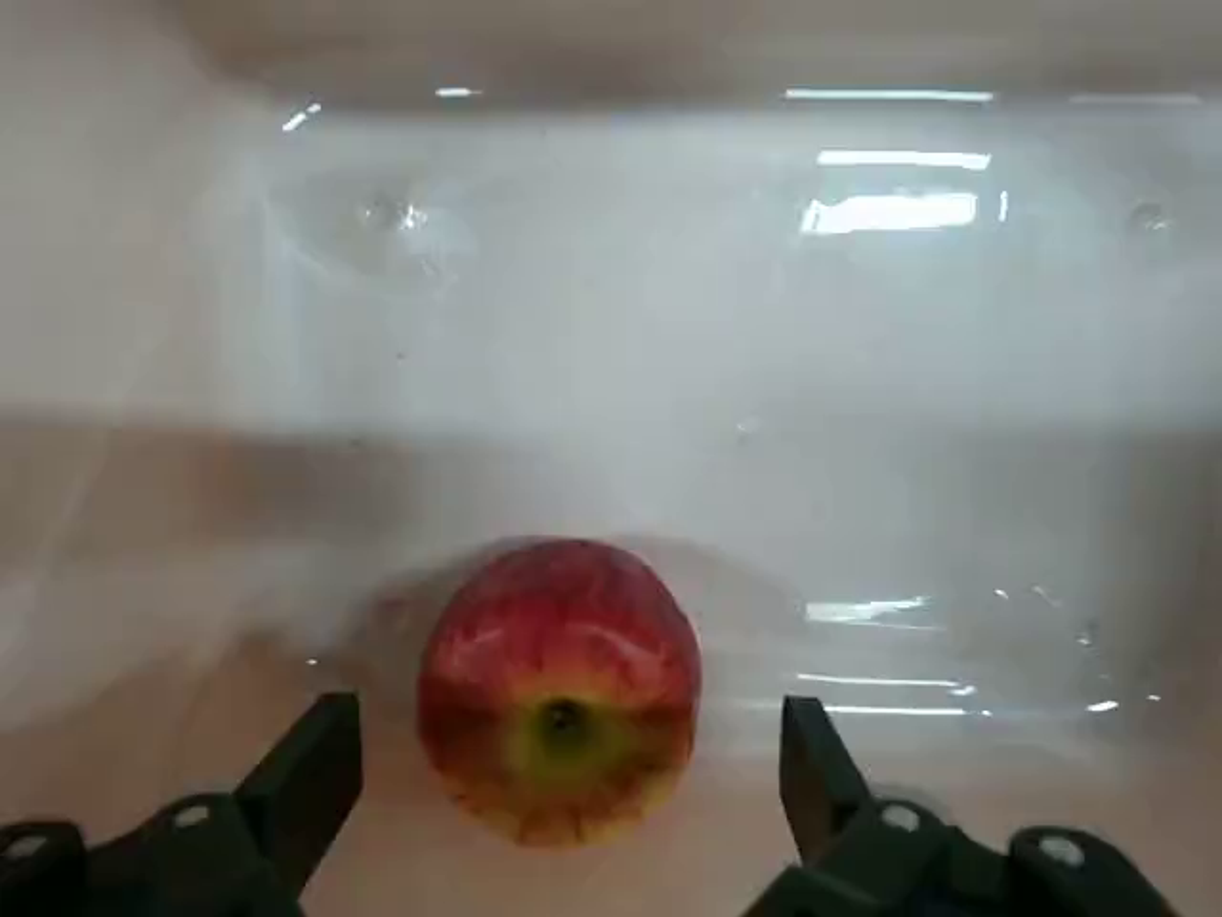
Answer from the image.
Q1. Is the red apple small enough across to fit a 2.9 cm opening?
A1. no

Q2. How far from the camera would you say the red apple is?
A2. 15.7 cm

